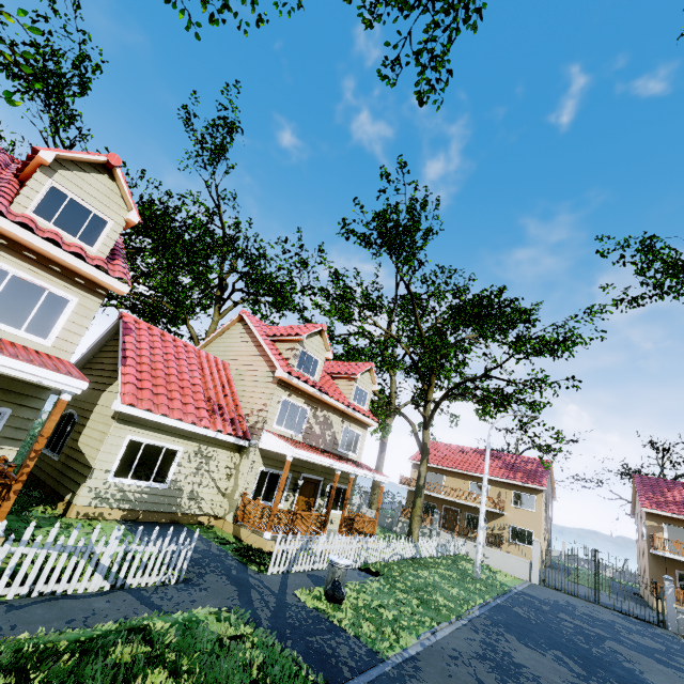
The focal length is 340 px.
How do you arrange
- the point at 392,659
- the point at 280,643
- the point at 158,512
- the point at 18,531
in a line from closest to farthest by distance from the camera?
the point at 280,643 → the point at 392,659 → the point at 18,531 → the point at 158,512

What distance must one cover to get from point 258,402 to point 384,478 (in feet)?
26.3

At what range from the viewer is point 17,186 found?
9.13 metres

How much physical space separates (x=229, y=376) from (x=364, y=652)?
467 inches

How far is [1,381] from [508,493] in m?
37.3

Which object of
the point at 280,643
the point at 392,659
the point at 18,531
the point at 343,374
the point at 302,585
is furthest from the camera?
the point at 343,374

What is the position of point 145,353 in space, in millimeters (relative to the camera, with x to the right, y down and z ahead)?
(-7208, 412, 12570)

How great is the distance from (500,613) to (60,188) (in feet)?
64.0

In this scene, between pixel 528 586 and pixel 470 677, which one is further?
pixel 528 586

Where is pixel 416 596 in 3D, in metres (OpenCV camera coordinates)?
(2.42, 8.30, 11.14)

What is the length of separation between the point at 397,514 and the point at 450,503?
10.5 meters

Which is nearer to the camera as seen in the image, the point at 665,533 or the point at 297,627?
the point at 297,627

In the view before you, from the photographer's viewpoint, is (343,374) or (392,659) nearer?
(392,659)

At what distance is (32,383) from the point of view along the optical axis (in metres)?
8.27

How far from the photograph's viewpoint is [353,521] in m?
16.1

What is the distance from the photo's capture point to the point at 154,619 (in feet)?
19.6

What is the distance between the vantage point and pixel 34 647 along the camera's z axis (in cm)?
448

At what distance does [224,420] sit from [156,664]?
29.8 feet

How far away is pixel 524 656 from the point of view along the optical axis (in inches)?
358

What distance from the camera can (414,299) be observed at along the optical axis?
22.0 meters

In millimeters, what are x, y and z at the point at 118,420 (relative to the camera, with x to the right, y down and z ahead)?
(-6910, 2424, 10555)

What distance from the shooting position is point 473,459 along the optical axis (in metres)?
37.8

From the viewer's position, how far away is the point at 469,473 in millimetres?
35031
